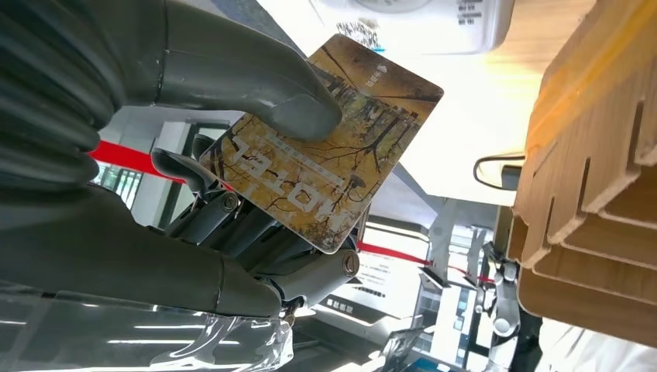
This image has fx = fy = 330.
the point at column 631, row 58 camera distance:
4.3 inches
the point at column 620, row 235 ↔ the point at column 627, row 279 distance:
1.5 inches
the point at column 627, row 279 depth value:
5.6 inches
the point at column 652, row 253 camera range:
4.7 inches
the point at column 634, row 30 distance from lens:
4.4 inches
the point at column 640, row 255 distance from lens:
4.7 inches
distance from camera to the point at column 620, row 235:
4.7 inches
